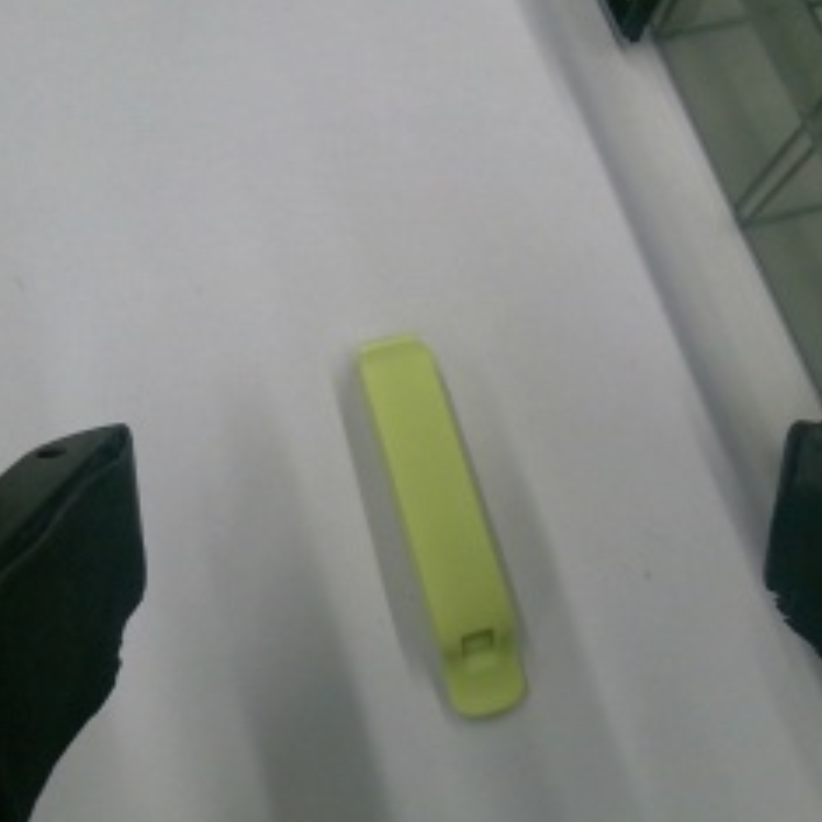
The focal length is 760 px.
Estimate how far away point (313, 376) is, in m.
0.15
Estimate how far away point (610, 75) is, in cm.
16.6
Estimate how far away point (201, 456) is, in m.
0.14
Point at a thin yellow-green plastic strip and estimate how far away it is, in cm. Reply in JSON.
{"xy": [473, 617], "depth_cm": 12.8}
